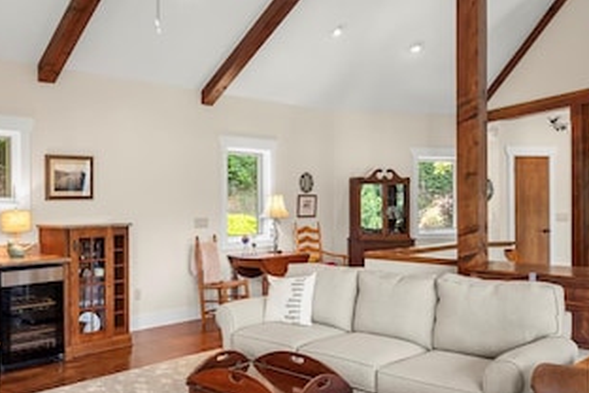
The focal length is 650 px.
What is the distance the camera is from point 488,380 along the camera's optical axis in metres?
3.30

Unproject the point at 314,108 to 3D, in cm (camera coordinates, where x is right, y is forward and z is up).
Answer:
(25, 883, 121)

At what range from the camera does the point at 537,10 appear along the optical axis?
27.1 ft

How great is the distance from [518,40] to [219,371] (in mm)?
6770

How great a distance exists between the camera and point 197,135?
7.28 metres

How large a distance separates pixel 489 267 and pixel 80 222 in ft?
11.9

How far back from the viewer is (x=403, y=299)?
4247 millimetres

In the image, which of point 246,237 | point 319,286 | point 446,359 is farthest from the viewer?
point 246,237

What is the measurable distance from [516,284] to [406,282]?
68cm

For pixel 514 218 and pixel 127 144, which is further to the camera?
pixel 514 218

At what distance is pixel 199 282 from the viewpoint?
6.97 meters

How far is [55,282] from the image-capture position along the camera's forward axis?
5.42 meters

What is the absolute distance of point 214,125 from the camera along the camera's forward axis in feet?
24.5

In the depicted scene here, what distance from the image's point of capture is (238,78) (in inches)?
293

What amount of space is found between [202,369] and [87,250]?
8.49 ft

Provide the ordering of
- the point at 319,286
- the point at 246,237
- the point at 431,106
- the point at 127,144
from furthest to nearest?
1. the point at 431,106
2. the point at 246,237
3. the point at 127,144
4. the point at 319,286

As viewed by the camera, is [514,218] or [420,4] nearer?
[420,4]

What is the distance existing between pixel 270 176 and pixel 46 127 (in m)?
3.20

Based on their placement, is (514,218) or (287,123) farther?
(514,218)

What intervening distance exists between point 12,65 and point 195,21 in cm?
174

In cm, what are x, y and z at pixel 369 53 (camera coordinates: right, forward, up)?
(91, 805, 179)

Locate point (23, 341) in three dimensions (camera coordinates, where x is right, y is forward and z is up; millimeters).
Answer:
(-2209, 5212, -1167)

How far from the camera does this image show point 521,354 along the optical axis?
347cm
